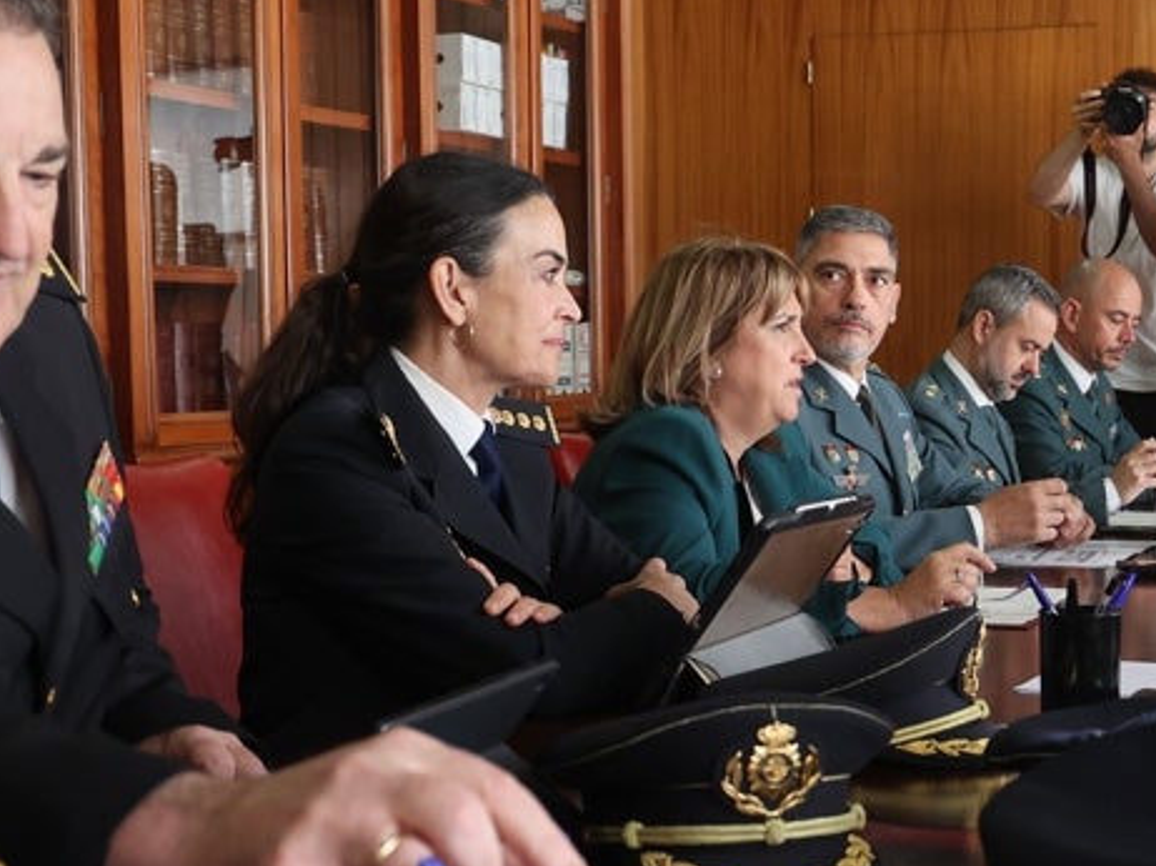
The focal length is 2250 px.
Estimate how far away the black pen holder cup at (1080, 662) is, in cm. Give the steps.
Edges: (1074, 600), (1074, 707)
True span ≈ 9.7 cm
Span in the image = 707 - 600 = 107 px
Depth = focal length · true span / span in the image = 2250 · 9.7 / 107 = 204.0 cm
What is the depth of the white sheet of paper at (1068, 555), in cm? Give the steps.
Edges: (994, 561), (1146, 550)
True span ≈ 26.5 cm
Span in the image = √((1146 - 994)² + (561 - 550)²) = 152 px
Depth = focal length · true span / span in the image = 2250 · 26.5 / 152 = 392.3 cm
